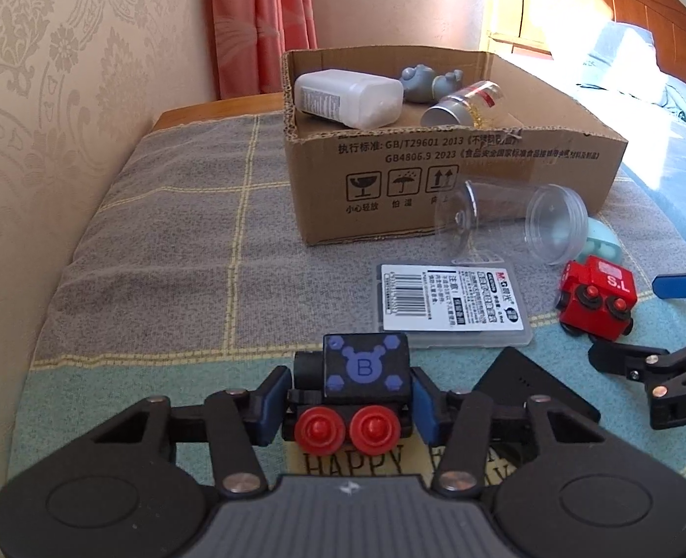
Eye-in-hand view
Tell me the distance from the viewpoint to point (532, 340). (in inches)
7.3in.

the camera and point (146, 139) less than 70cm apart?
Yep.

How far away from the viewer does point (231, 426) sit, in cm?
8.0cm.

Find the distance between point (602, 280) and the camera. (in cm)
17.5cm.

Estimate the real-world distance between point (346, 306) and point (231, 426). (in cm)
12.9cm.

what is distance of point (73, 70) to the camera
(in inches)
8.5in.

